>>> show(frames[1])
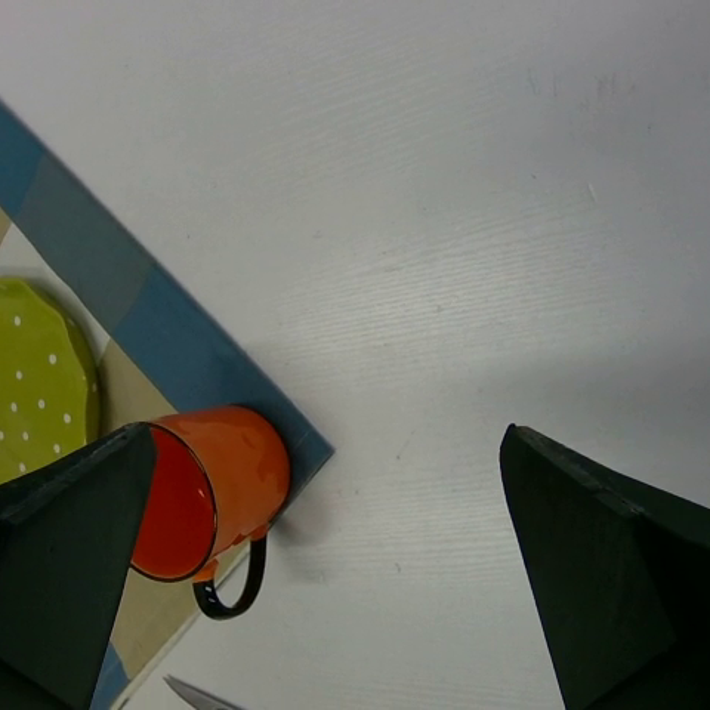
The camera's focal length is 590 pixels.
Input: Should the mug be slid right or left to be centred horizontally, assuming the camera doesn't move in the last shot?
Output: Right.
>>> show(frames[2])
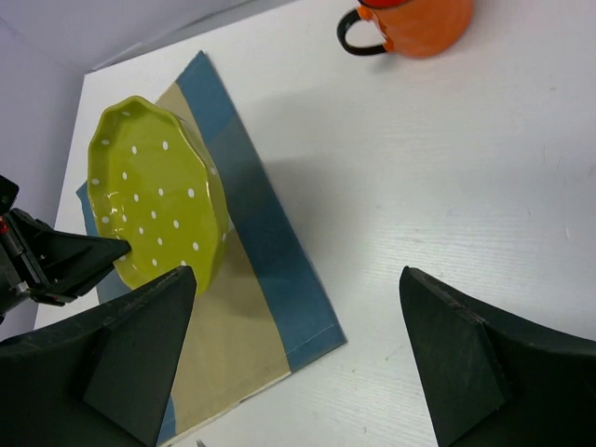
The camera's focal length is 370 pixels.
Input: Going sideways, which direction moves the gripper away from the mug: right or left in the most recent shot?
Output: Left.
